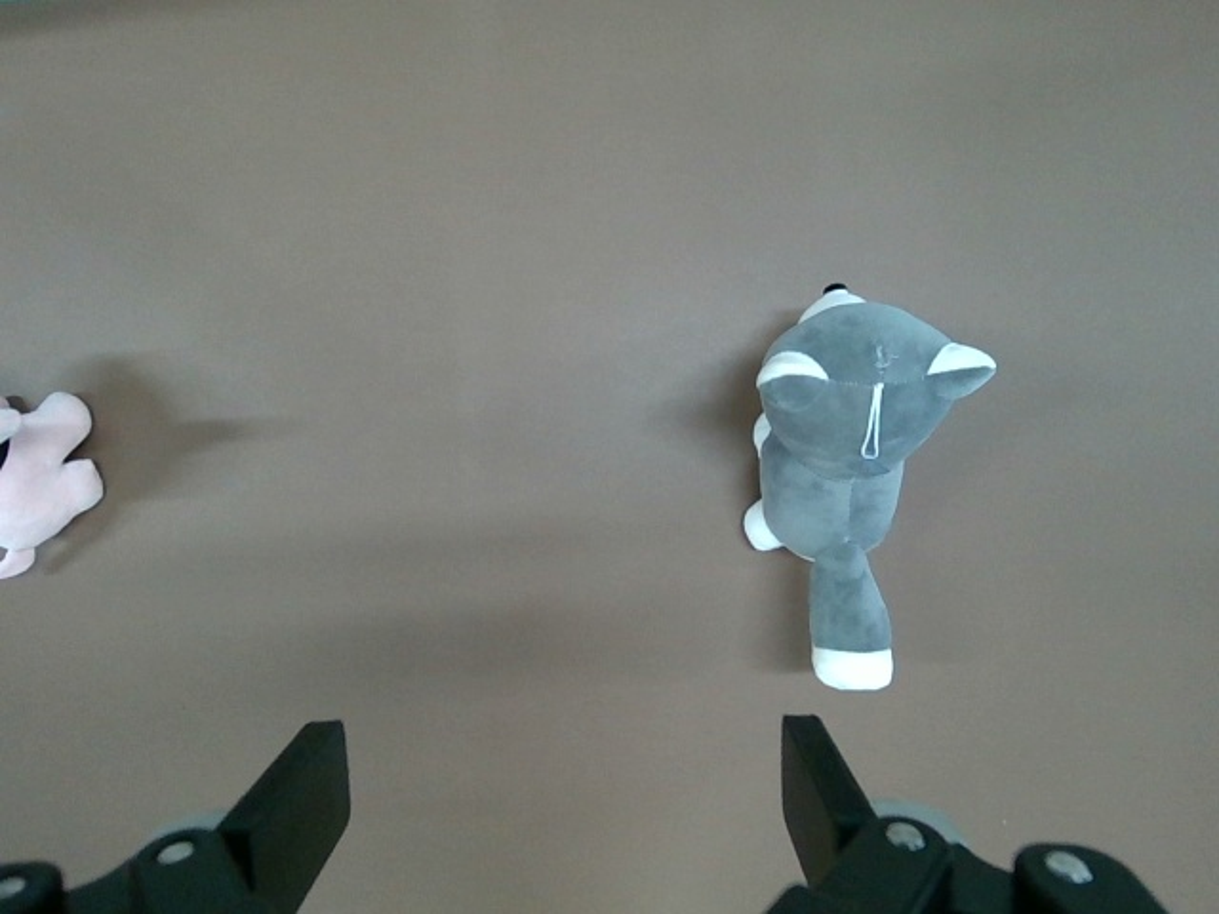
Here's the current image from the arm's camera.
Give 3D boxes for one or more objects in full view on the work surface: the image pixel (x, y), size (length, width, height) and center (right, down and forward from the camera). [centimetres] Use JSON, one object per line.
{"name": "gray plush fox toy", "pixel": [850, 391], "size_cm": [25.7, 12.6, 15.4], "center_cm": [14.6, 1.9, 50.9]}

